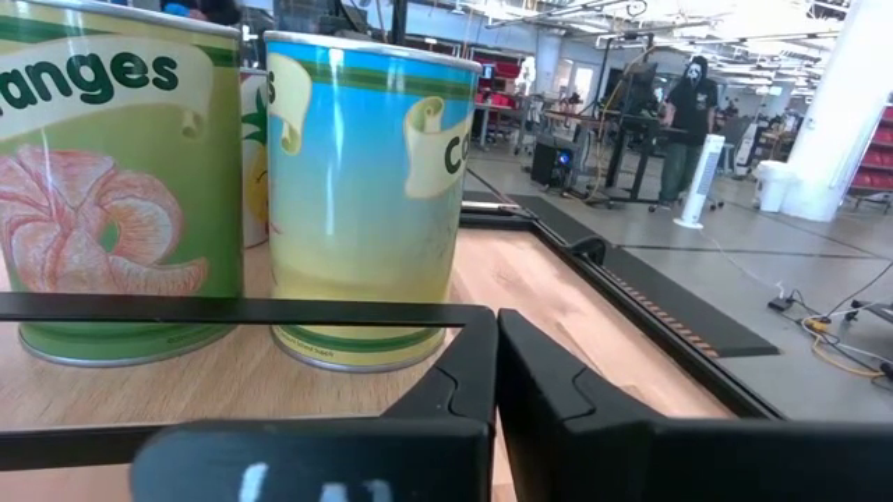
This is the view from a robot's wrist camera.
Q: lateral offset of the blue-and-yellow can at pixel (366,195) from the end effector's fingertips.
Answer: Left 3.9 centimetres
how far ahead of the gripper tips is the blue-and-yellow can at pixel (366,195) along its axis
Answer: Approx. 5.4 centimetres
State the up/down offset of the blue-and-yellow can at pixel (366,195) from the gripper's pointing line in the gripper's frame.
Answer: Up 2.0 centimetres
